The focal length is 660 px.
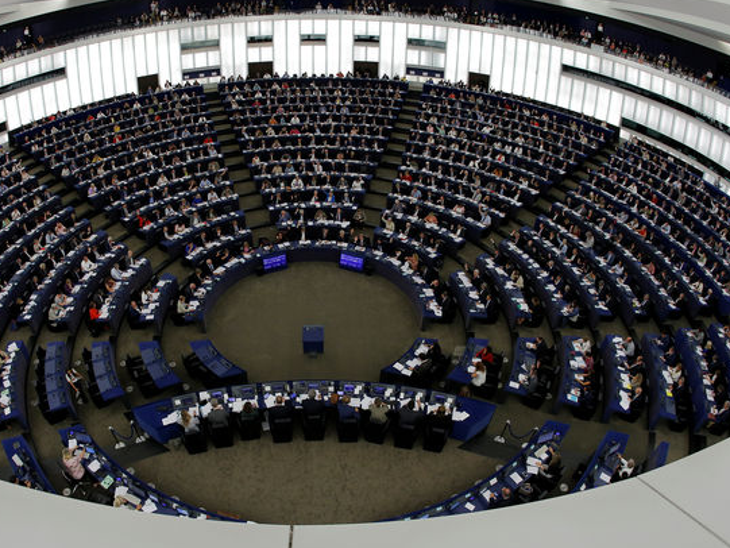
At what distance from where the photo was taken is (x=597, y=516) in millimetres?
2707

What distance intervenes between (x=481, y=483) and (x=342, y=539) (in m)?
11.2

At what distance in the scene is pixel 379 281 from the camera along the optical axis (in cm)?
2078

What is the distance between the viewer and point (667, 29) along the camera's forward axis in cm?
2606

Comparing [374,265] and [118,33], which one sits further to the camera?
[118,33]

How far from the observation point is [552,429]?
47.0ft

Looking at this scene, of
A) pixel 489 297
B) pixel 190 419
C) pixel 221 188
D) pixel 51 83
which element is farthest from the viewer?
pixel 51 83

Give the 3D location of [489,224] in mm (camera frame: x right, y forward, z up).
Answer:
(4014, 21852, 1599)

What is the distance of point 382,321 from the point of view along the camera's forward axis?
1906 cm

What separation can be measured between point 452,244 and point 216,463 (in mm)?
10645

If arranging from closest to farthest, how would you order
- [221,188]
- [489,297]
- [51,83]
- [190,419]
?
[190,419]
[489,297]
[221,188]
[51,83]

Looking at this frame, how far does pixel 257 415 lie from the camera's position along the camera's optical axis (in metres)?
14.6

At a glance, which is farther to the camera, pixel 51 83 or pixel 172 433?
pixel 51 83

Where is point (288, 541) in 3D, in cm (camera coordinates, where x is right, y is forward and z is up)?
(-29, 251, -102)

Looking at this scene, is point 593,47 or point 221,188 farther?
point 593,47

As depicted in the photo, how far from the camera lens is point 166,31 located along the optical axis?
31.1 m

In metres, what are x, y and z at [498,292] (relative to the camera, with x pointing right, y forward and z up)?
(3.80, 19.25, -0.53)

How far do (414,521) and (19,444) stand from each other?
13.0m

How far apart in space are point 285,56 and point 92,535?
3395cm

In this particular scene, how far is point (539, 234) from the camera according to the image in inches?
843

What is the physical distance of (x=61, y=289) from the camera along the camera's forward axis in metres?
18.4

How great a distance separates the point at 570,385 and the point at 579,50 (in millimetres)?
17959

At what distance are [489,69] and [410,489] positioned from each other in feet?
78.8
